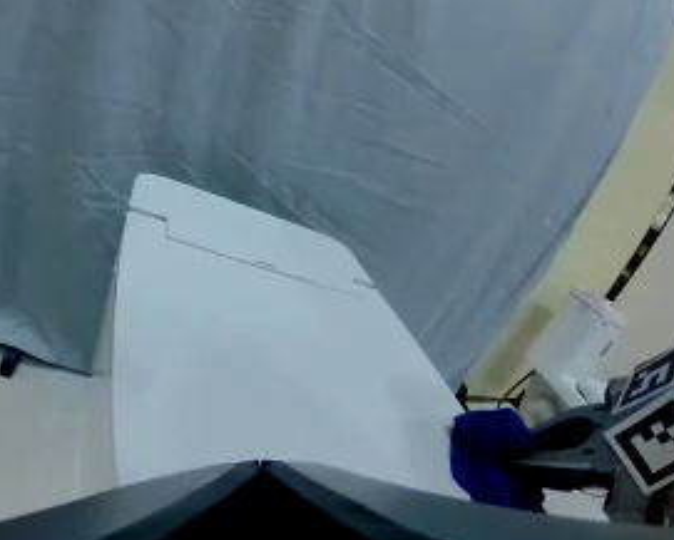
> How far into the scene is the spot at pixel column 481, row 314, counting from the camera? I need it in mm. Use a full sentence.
The z-distance from the camera to the spot at pixel column 481, row 314 is 1146mm.
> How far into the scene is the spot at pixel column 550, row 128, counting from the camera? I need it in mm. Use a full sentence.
The z-distance from the camera to the spot at pixel column 550, row 128 is 928mm.
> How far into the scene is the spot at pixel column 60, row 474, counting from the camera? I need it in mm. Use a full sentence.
The z-distance from the camera to the spot at pixel column 60, row 474 is 533mm.
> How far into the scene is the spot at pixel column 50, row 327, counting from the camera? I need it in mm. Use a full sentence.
The z-distance from the camera to the spot at pixel column 50, row 327 is 635mm.
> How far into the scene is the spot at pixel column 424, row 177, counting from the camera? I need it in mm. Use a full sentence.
The z-distance from the camera to the spot at pixel column 424, row 177 is 826mm.
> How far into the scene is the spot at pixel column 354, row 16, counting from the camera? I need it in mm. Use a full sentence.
The z-distance from the camera to the spot at pixel column 354, row 16 is 608mm.
